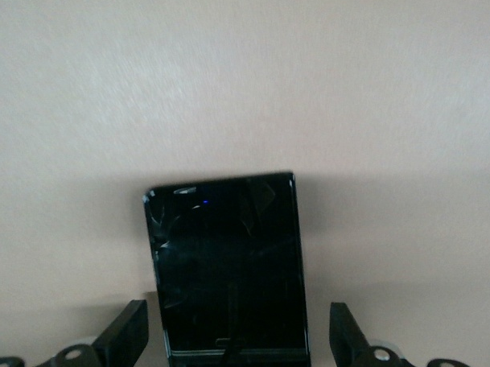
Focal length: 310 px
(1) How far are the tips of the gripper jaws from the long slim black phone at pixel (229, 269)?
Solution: 3.4cm
